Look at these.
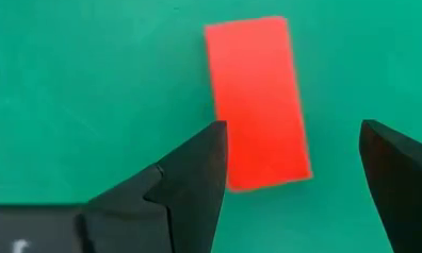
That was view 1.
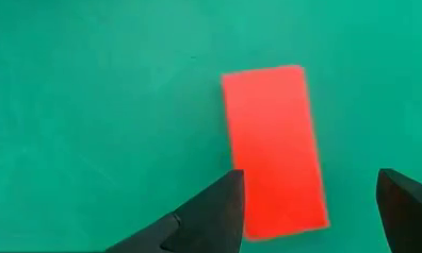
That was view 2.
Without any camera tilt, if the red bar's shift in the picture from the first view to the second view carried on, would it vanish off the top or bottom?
bottom

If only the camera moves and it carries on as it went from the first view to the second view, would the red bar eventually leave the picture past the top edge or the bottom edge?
the bottom edge

